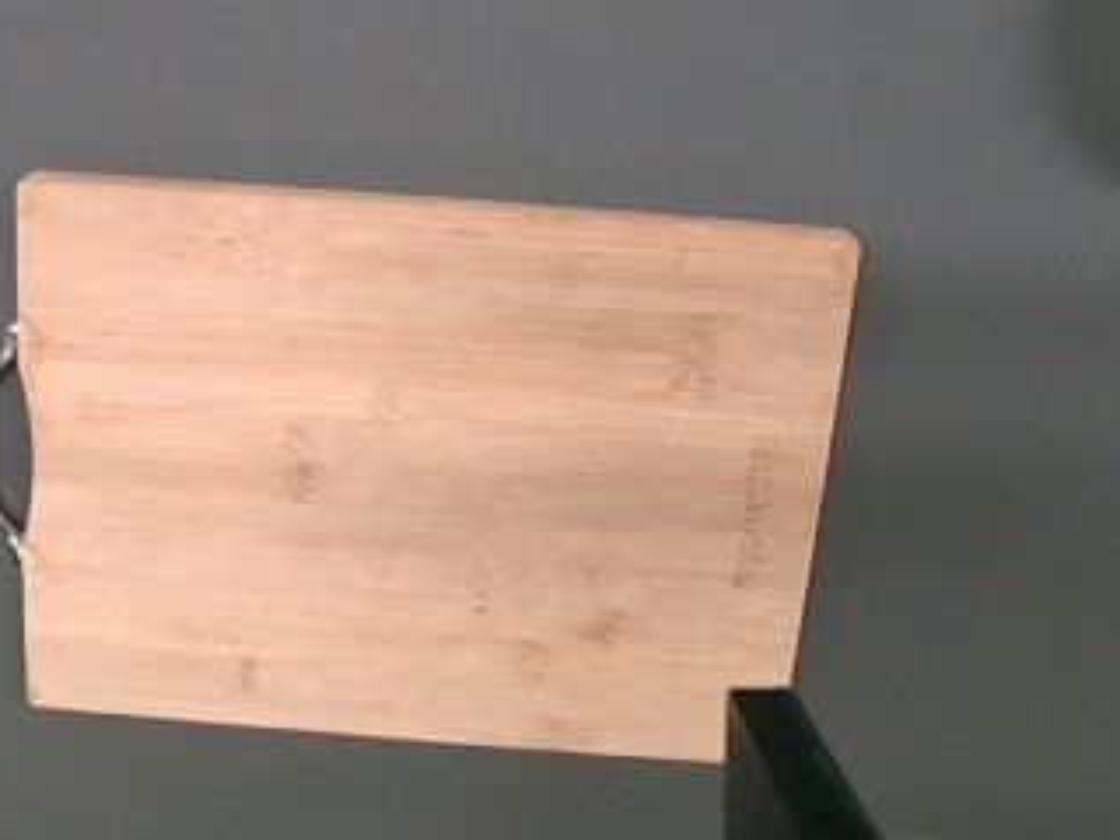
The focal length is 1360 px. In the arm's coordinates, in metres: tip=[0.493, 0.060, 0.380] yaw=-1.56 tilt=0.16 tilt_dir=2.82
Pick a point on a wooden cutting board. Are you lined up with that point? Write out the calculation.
Wooden cutting board: at (428, 463)
Spot straight below the gripper: (444, 189)
Offset right in the image ≈ -0.009 m
Offset up in the image ≈ -0.113 m
Image right, in the arm's axes = (cos(yaw), sin(yaw)) = (cos(-1.56), sin(-1.56)) = (0.011, -1.000)
Image up, in the arm's axes = (-sin(yaw), cos(yaw)) = (1.000, 0.011)
Move = offset right * image right + offset up * image up = -0.009 * (0.011, -1.000) + (-0.113) * (1.000, 0.011) = (-0.113, 0.008) m
New position = tip + move = (0.493, 0.060) + (-0.113, 0.008) = (0.380, 0.068) m
Length of the move = sqrt((-0.113)^2 + 0.008^2) = 0.113 m
Lined up (within 0.02 m)? 0.113 >= 0.02, so no
